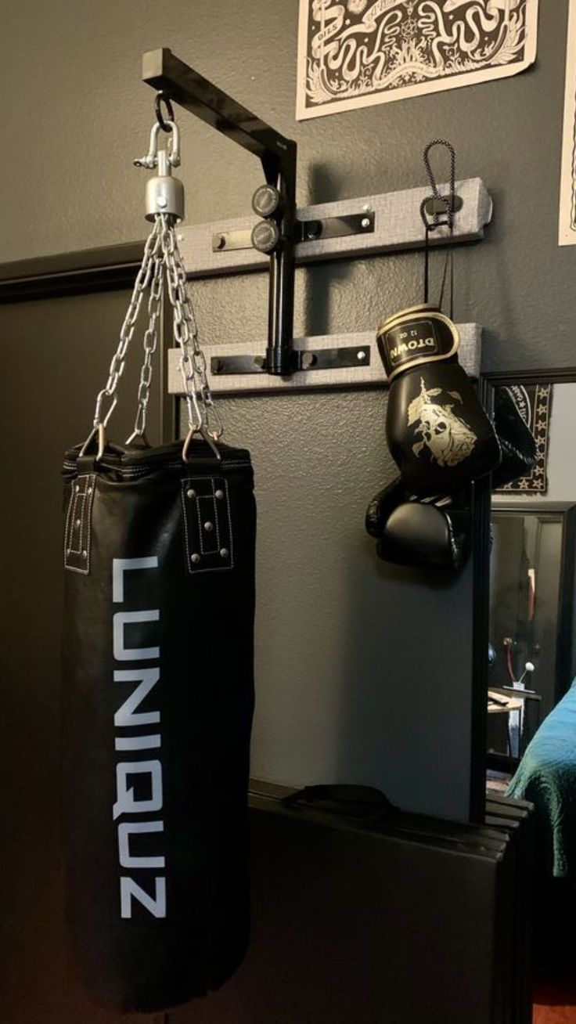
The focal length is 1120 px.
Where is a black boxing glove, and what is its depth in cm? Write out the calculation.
Location: (433, 405)
Edges: (408, 309), (453, 492)
Size in the image = sqrt((453 - 408)**2 + (492 - 309)**2) = 188 px
Actual size ~ 30.3 cm
Depth = focal length * actual size / size in the image = 1120 * 30.3 / 188 = 180.5 cm
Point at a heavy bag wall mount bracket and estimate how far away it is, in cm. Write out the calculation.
Location: (277, 229)
Edges: (163, 48), (348, 374)
Size in the image = sqrt((348 - 163)**2 + (374 - 48)**2) = 375 px
Actual size ~ 67.3 cm
Depth = focal length * actual size / size in the image = 1120 * 67.3 / 375 = 201.0 cm
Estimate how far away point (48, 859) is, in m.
2.625
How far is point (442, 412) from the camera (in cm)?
177.9
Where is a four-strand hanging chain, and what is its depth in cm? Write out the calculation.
Location: (181, 306)
Edges: (163, 122), (184, 457)
Size in the image = sqrt((184 - 163)**2 + (457 - 122)**2) = 336 px
Actual size ~ 50.3 cm
Depth = focal length * actual size / size in the image = 1120 * 50.3 / 336 = 167.7 cm
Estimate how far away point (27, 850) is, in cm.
267.1
